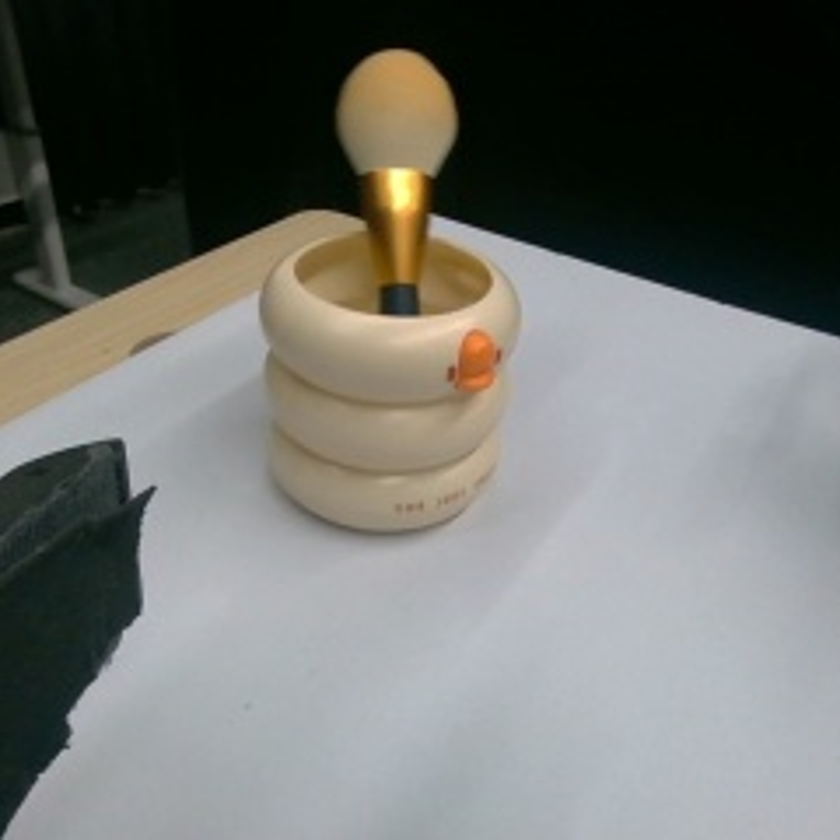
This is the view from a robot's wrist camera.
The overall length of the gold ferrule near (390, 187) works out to 45 millimeters.
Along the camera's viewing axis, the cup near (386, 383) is 268 millimeters out.
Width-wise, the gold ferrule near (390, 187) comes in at 22 millimeters.
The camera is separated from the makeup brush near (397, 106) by 300 millimeters.
